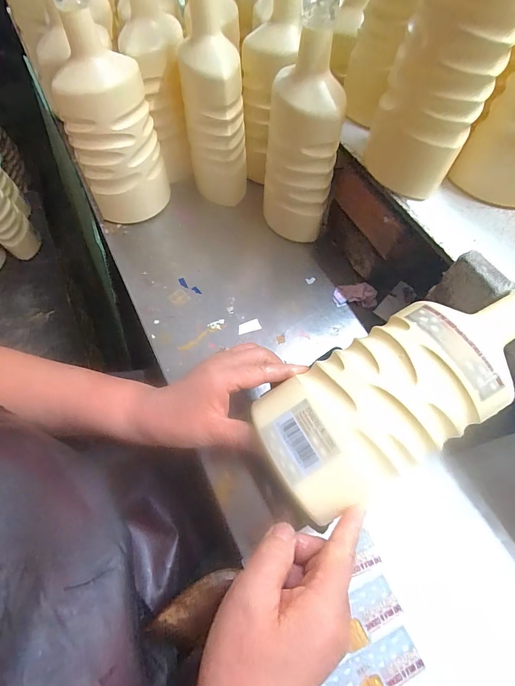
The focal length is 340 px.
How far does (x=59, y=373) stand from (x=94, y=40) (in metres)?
0.34

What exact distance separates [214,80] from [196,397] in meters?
0.35

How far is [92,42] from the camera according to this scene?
0.35m

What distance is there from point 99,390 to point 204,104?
1.168 feet

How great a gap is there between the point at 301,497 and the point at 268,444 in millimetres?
44

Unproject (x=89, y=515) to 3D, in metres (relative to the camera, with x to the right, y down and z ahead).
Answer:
(-0.110, 0.112, 0.213)

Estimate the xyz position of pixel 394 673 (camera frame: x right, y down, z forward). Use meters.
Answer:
(0.112, 0.273, 0.275)

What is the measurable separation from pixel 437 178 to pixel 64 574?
429 millimetres

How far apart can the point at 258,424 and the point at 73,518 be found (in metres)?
0.14

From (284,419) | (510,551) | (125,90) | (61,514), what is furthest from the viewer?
(125,90)

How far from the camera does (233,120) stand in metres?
0.43

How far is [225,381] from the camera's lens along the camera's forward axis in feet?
0.92

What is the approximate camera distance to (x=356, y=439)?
0.24m

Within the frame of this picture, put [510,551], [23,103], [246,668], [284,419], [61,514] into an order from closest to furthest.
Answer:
[246,668] → [61,514] → [284,419] → [510,551] → [23,103]

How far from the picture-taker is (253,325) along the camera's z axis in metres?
0.43

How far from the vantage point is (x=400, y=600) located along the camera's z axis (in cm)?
29.8

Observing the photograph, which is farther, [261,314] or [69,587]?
[261,314]

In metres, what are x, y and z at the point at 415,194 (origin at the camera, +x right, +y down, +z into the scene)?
(0.159, -0.151, 0.353)

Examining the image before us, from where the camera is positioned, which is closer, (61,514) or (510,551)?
(61,514)

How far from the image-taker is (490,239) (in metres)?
0.33

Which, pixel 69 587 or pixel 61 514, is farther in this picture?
pixel 61 514

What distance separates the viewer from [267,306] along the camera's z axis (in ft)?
1.46

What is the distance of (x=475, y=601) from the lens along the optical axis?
0.30 metres
